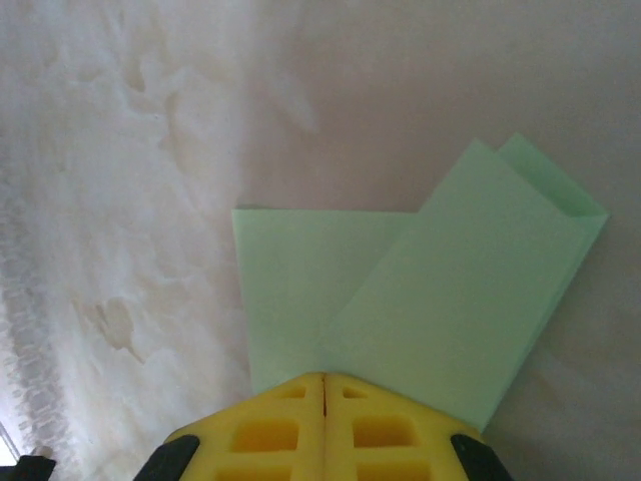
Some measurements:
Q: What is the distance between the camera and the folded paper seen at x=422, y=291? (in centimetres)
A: roughly 7.2 centimetres
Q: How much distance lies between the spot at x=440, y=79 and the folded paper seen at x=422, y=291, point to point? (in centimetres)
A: roughly 3.6 centimetres
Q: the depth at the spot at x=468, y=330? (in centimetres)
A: roughly 6.7 centimetres
